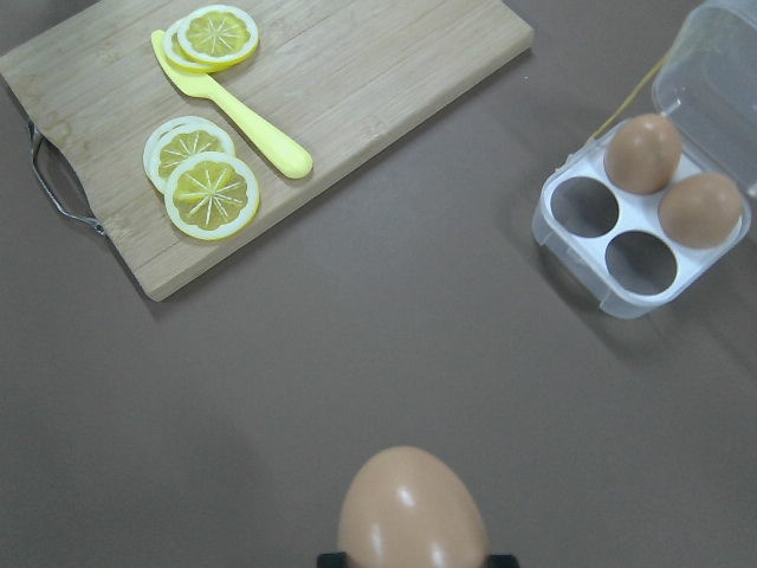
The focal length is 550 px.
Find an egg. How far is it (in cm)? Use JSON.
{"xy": [411, 515], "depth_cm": 14.7}
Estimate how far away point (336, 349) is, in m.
0.345
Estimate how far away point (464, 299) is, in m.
0.355
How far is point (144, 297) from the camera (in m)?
0.360
